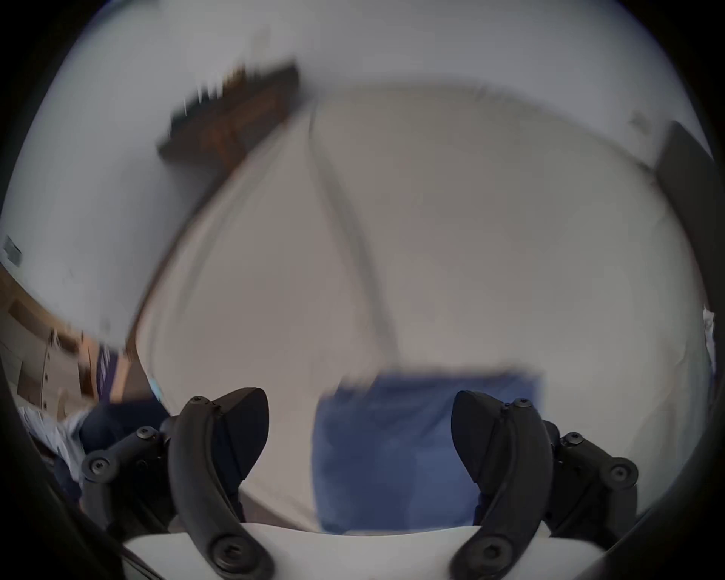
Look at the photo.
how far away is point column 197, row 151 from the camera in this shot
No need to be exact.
About 32 in from the camera.
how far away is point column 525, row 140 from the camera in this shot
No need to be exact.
About 18 in from the camera.
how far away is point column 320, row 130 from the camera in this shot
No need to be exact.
About 27 in from the camera.
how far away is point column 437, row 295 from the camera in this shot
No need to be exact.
About 12 in from the camera.
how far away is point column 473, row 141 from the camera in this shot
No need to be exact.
About 19 in from the camera.
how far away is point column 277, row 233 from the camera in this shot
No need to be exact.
About 17 in from the camera.
